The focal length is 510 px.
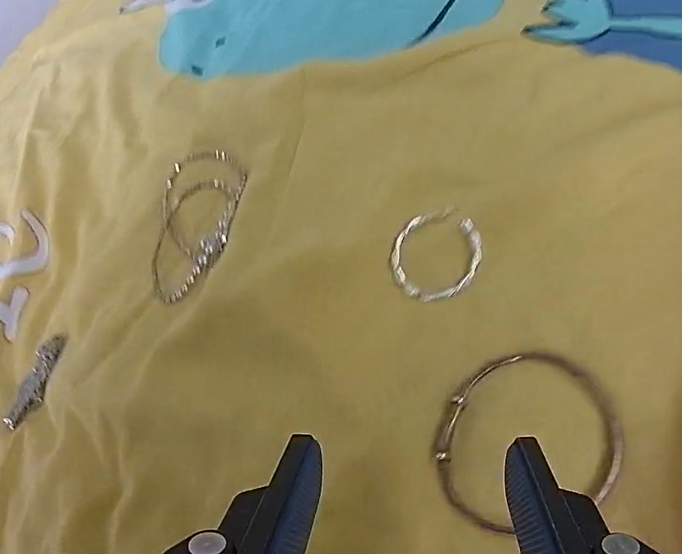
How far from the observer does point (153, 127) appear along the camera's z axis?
339 millimetres

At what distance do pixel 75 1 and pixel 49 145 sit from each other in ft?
1.583

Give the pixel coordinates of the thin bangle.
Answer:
(617, 435)

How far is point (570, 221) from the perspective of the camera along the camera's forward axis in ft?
0.649

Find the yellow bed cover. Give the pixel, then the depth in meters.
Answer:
(320, 153), 0.262 meters

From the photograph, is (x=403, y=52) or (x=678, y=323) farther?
(x=403, y=52)

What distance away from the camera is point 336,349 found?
0.211 m

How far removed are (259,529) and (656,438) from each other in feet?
0.466

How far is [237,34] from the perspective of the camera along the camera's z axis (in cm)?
36.8

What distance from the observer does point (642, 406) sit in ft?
0.506

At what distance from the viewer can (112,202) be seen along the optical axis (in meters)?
0.319

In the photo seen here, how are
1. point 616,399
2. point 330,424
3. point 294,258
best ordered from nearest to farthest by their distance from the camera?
1. point 616,399
2. point 330,424
3. point 294,258

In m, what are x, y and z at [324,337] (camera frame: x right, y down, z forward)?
(-0.007, 0.026, 0.215)

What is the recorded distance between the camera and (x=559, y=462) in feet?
0.522

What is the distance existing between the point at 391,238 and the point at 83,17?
63.1cm

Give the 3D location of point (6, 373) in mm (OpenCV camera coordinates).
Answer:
(-229, 58, 285)

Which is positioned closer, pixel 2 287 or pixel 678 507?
pixel 678 507

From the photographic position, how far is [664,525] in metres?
0.131

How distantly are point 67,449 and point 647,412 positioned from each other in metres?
0.278
